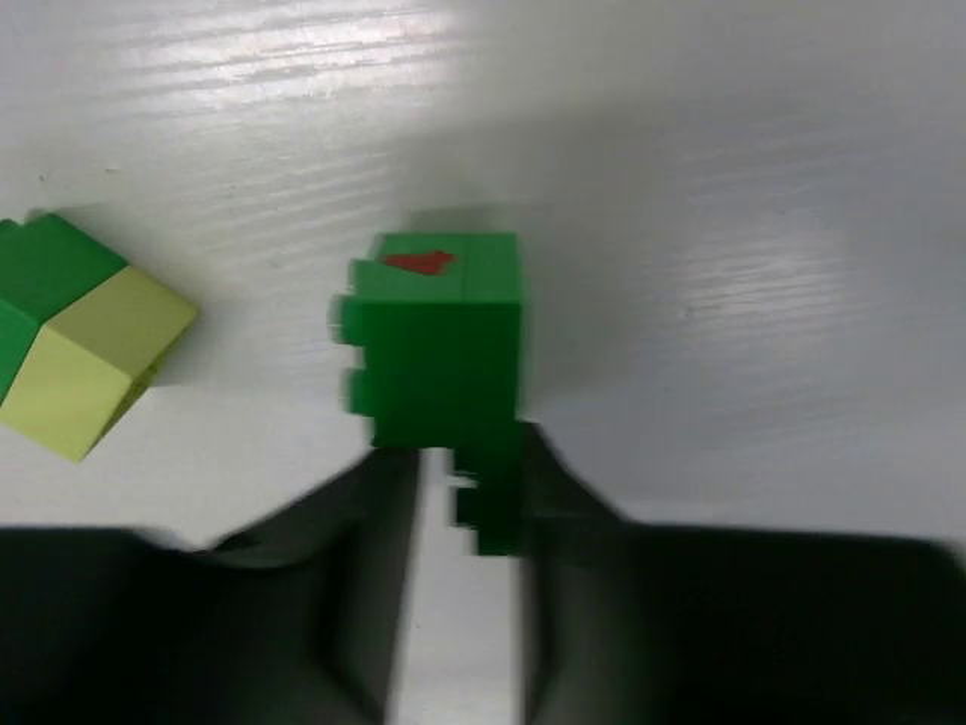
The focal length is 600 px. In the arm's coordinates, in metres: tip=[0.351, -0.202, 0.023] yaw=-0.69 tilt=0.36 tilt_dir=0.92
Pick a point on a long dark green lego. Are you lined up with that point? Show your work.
Long dark green lego: at (52, 263)
Where the gripper would land: (458, 434)
Gap right in the image ≈ -0.084 m
Gap up in the image ≈ 0.047 m
Image right, in the arm's axes = (cos(yaw), sin(yaw)) = (cos(-0.69), sin(-0.69)) = (0.771, -0.637)
Image up, in the arm's axes = (-sin(yaw), cos(yaw)) = (0.637, 0.771)
Move = gap right × image right + gap up × image up = -0.084 × (0.771, -0.637) + 0.047 × (0.637, 0.771) = (-0.035, 0.090) m
New position = tip + move = (0.351, -0.202) + (-0.035, 0.090) = (0.316, -0.112) m
Distance to move = √((-0.035)² + 0.090²) = 0.097 m
Lined up (within 0.02 m)? 0.097 ≥ 0.02, so no
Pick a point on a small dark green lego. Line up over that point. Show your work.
Small dark green lego: at (430, 313)
Where the gripper would land: (458, 434)
Gap right in the image ≈ -0.002 m
Gap up in the image ≈ 0.046 m
Image right, in the arm's axes = (cos(yaw), sin(yaw)) = (cos(-0.69), sin(-0.69)) = (0.771, -0.637)
Image up, in the arm's axes = (-sin(yaw), cos(yaw)) = (0.637, 0.771)
Move = gap right × image right + gap up × image up = -0.002 × (0.771, -0.637) + 0.046 × (0.637, 0.771) = (0.028, 0.037) m
New position = tip + move = (0.351, -0.202) + (0.028, 0.037) = (0.379, -0.165) m
Distance to move = √(0.028² + 0.037²) = 0.046 m
Lined up to begin with (within 0.02 m)? 0.046 ≥ 0.02, so no
